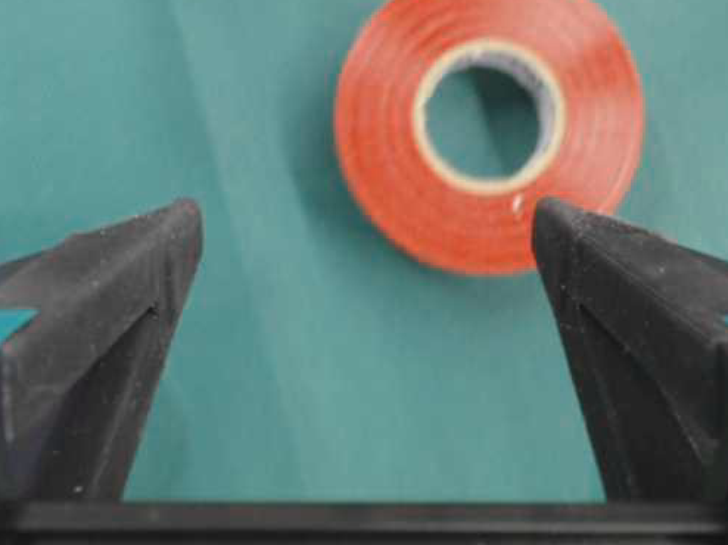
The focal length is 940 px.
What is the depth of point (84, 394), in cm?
13.3
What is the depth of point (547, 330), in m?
0.24
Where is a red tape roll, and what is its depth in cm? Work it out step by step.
Location: (510, 18)
Opposite edges: (361, 204), (612, 24)
Span in the image = sqrt((612 - 361)^2 + (204 - 24)^2) = 309 px
Actual span: about 7.4 cm
Depth = focal length * actual span / span in the image = 940 * 7.4 / 309 = 22.5 cm
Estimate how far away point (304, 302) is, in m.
0.24
